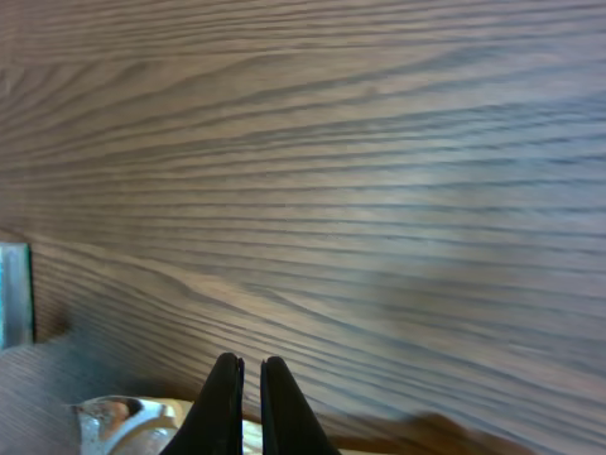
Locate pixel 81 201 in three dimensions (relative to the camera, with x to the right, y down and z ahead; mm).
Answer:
(-147, -17, 258)

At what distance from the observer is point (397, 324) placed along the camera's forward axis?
0.610 feet

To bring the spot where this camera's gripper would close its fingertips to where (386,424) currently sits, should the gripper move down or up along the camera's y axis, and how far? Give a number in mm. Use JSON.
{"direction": "down", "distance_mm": 54}

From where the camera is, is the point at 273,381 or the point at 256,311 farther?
the point at 256,311

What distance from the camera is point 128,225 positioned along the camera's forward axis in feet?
0.80

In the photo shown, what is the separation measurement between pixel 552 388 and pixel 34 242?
311 mm

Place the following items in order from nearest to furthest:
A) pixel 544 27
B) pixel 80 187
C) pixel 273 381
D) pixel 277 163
pixel 273 381 < pixel 544 27 < pixel 277 163 < pixel 80 187

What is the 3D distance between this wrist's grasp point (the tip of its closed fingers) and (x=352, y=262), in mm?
105

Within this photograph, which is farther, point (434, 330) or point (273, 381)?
point (434, 330)

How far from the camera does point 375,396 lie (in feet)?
0.62

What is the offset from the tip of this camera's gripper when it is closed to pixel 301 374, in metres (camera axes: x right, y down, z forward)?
(0.008, 0.038, 0.108)

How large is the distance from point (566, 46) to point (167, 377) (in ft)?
0.81

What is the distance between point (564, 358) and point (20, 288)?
31.1 cm

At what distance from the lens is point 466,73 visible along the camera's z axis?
0.18 metres

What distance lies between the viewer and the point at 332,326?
0.645 ft

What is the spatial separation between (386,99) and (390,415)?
14.1 centimetres

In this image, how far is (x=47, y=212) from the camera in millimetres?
270

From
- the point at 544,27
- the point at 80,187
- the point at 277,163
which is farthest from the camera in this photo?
the point at 80,187

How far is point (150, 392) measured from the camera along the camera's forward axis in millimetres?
236

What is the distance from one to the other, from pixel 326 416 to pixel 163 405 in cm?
8.5

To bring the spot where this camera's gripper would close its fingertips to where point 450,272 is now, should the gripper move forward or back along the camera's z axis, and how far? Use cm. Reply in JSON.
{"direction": "forward", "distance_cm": 8.4}

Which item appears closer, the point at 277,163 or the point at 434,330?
the point at 434,330

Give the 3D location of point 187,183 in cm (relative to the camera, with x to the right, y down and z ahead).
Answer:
(-6.6, -2.5, 22.6)

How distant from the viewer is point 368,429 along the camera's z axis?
0.625 feet

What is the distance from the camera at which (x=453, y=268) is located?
17.8cm

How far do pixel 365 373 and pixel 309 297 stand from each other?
0.04 meters

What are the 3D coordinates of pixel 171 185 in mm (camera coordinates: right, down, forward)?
(-77, -24, 231)
